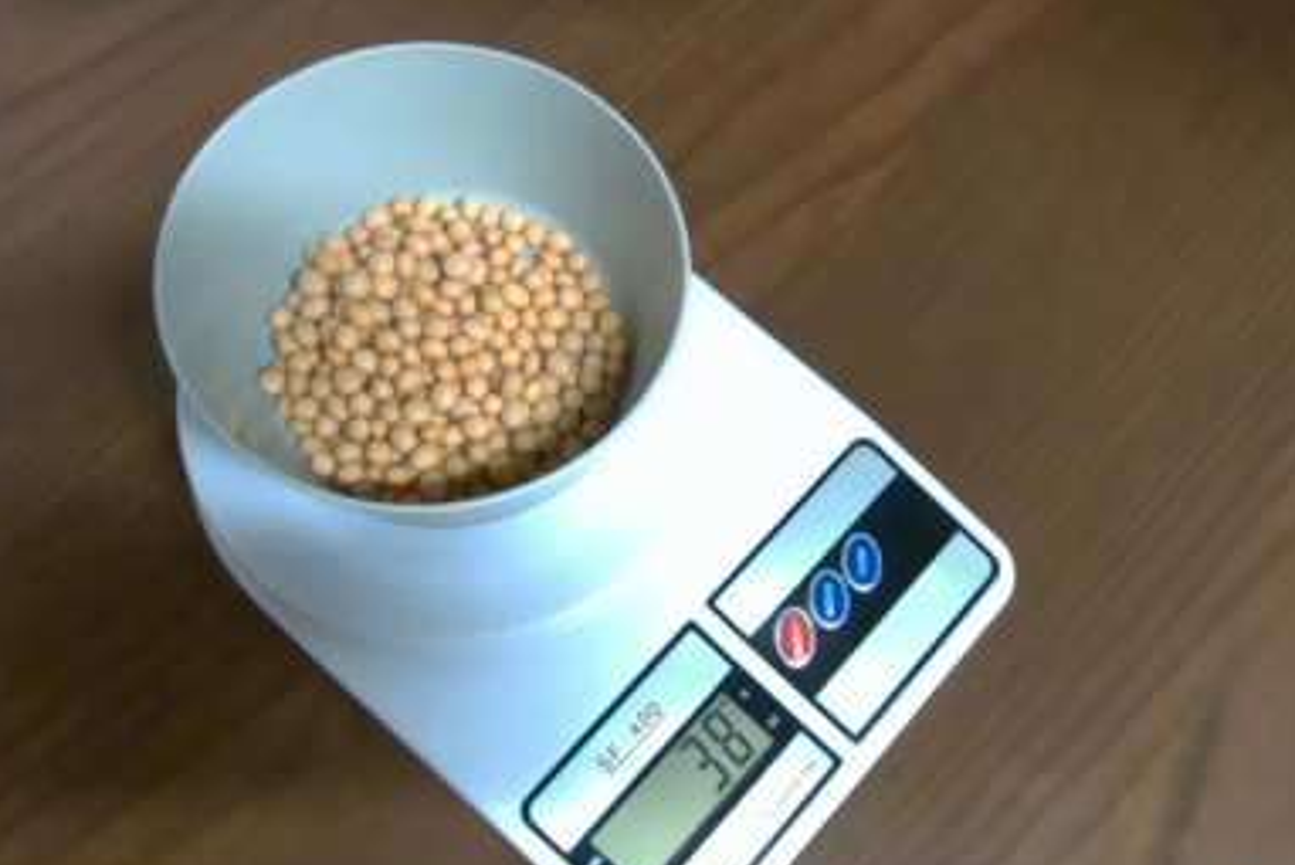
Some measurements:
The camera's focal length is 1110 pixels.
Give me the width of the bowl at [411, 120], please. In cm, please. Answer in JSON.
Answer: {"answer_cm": 11.8}
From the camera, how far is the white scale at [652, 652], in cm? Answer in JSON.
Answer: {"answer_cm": 29.1}
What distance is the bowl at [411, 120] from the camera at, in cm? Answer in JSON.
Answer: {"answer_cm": 28.0}
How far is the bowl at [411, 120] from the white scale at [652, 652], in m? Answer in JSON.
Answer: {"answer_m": 0.150}
